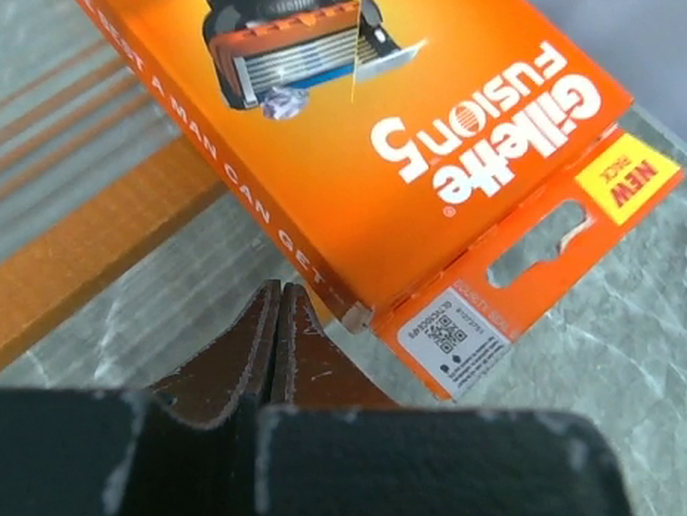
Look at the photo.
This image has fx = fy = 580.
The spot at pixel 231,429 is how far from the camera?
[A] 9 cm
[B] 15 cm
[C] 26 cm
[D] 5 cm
D

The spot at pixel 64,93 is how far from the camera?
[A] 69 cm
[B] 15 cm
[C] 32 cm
C

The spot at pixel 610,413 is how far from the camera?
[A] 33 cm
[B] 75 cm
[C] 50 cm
A

